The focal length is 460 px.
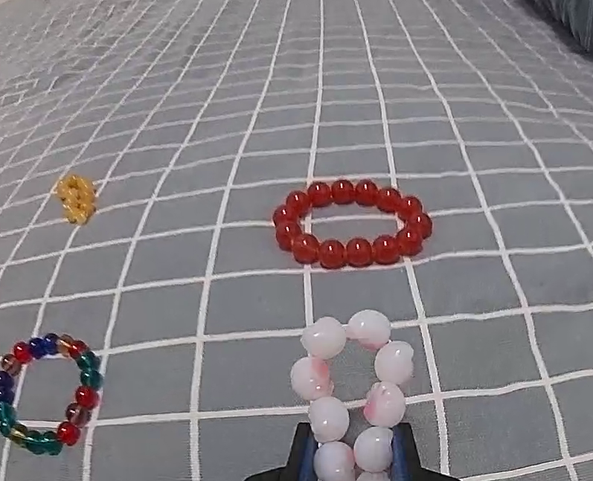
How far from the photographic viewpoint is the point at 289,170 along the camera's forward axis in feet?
0.941

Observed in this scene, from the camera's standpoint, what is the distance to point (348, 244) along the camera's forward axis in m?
0.222

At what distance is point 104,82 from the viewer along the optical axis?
484 millimetres

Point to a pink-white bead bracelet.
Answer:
[353, 363]

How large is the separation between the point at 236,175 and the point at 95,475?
0.633 feet

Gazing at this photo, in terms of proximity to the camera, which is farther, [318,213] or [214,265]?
[318,213]

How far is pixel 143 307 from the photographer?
0.216 meters

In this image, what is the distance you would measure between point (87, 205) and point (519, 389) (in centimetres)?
27.3

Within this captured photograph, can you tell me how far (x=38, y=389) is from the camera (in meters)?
0.188

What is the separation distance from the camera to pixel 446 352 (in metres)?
0.180

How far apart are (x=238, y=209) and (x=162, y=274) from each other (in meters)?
0.059

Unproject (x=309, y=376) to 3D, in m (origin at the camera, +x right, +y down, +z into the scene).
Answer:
(0.003, 0.035, 0.115)

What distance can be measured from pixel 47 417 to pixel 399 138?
0.880ft

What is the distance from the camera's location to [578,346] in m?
0.171

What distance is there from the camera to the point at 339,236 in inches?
9.29

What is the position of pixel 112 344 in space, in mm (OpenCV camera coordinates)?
(-89, 46, 203)

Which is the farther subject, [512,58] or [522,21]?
[522,21]
